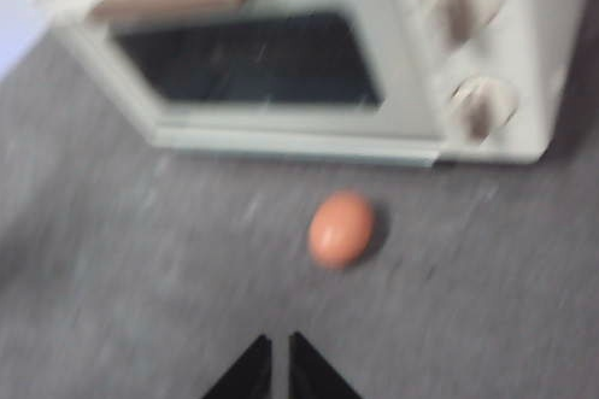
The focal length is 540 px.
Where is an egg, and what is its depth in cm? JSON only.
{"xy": [341, 228], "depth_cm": 37.6}
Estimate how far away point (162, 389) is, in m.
0.394
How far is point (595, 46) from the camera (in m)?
0.430
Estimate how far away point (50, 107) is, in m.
0.746
